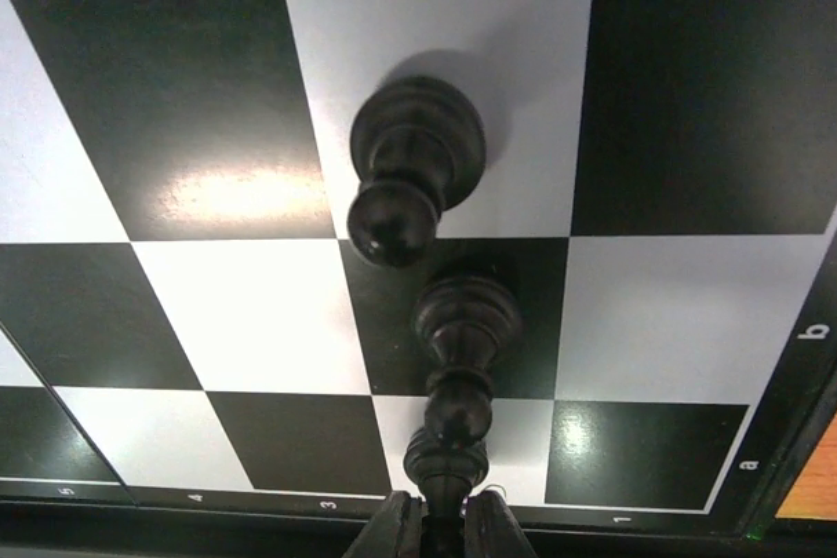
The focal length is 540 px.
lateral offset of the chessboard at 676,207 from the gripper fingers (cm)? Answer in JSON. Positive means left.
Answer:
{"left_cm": -2.8}
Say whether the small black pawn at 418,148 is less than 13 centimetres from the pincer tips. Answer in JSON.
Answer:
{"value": true}
